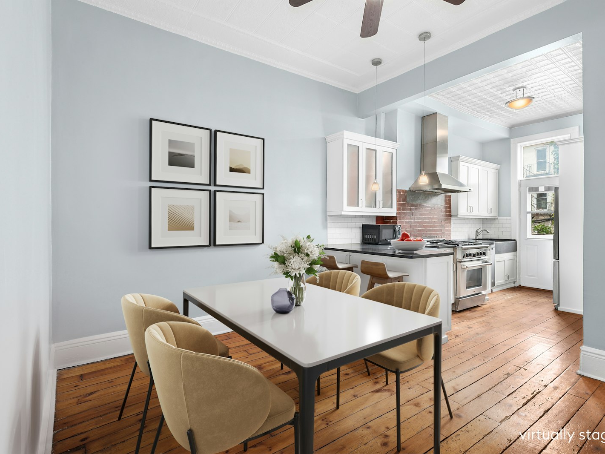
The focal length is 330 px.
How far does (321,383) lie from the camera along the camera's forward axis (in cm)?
246

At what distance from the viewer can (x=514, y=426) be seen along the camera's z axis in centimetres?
196

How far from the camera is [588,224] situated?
2.64 m

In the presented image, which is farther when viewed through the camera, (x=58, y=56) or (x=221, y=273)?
(x=221, y=273)

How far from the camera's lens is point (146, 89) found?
306 centimetres

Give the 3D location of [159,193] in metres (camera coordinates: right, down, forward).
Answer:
(-1.37, -0.32, 3.09)

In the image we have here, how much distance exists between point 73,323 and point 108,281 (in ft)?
1.36

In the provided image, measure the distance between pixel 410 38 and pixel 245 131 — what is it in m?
2.03

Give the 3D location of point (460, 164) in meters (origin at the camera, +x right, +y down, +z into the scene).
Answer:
(2.88, -1.14, 5.97)

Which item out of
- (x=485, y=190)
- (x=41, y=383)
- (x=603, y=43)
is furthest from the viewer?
(x=485, y=190)

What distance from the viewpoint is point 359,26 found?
10.8 feet

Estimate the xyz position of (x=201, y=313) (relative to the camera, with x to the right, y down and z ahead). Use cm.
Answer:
(-106, 91, 340)

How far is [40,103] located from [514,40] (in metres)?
3.84

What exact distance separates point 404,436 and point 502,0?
353 centimetres

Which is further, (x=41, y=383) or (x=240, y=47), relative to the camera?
(x=240, y=47)

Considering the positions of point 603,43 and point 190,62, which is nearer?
point 603,43

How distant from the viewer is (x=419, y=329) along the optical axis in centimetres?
150

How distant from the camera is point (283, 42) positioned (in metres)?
3.56

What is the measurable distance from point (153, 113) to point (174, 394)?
2783 millimetres

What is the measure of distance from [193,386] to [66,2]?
3.33 m

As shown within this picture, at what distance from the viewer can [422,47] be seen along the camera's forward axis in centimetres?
364

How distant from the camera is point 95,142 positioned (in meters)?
2.80

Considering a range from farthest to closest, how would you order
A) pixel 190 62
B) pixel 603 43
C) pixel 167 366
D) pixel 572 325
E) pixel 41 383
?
1. pixel 572 325
2. pixel 190 62
3. pixel 603 43
4. pixel 41 383
5. pixel 167 366
